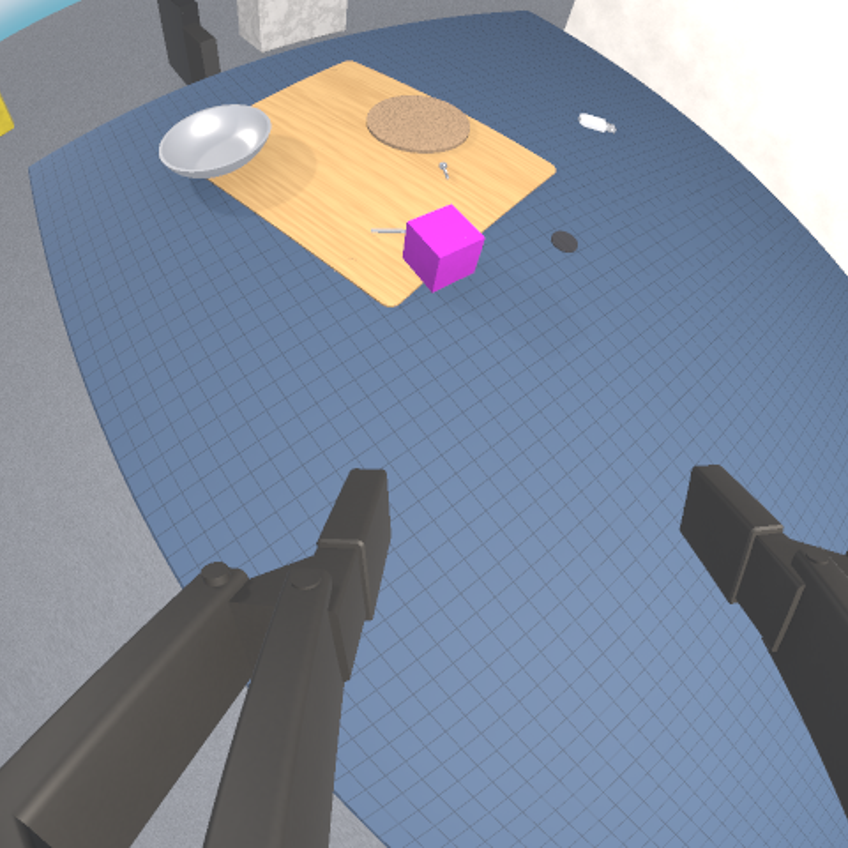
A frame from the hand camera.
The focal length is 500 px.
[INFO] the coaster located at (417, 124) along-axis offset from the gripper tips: 38.6 cm
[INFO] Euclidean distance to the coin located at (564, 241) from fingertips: 33.2 cm
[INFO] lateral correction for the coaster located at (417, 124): 6.0 cm left
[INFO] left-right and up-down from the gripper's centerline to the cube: 3.1 cm left, then 5.8 cm up
